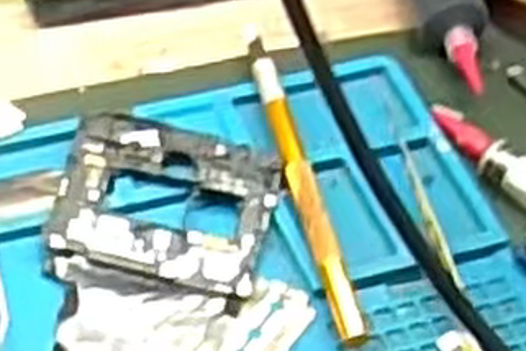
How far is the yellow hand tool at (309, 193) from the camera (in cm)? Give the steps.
Edge pixels: (252, 39), (358, 349)
True size parallel to the image plane: about 10.6 cm
Apparent size = sqrt((358 - 252)^2 + (349 - 39)^2) = 328 px
Focal length: about 1200 px
Depth = focal length * true size / apparent size = 1200 * 10.6 / 328 = 38.8 cm
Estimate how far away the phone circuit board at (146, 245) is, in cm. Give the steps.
Edge pixels: (58, 187), (265, 242)
True size parallel to the image plane: about 6.7 cm
Apparent size = sqrt((265 - 58)^2 + (242 - 187)^2) = 214 px
Depth = focal length * true size / apparent size = 1200 * 6.7 / 214 = 37.6 cm
